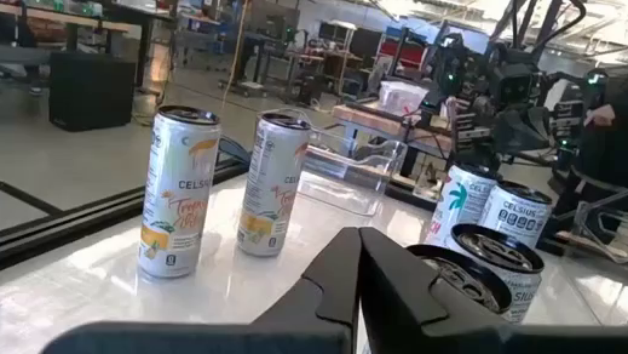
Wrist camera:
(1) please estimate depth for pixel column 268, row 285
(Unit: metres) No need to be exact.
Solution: Somewhere near 0.41 metres.
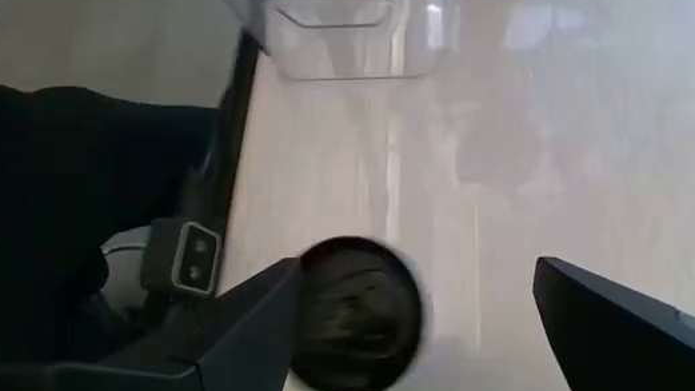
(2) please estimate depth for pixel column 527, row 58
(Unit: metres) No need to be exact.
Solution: Somewhere near 0.34 metres.
